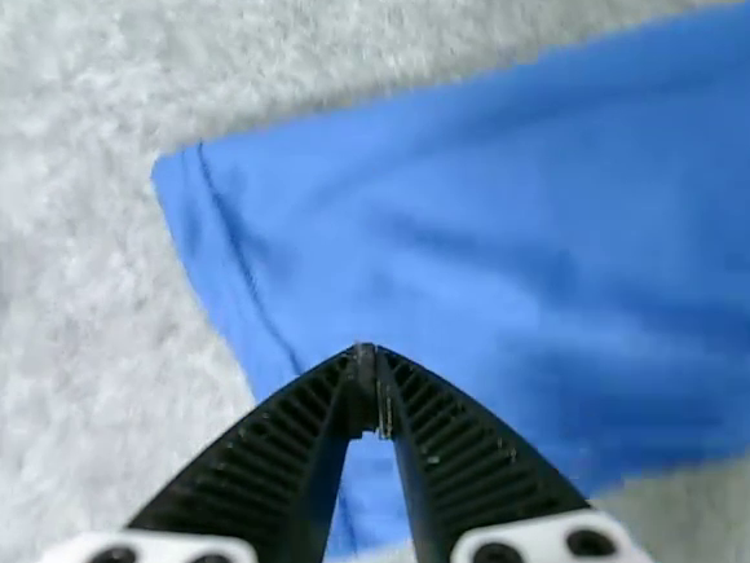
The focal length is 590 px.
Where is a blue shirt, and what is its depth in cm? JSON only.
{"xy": [582, 259], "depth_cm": 19.7}
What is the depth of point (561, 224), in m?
0.20
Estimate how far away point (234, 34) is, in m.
0.18
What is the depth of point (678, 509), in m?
0.22
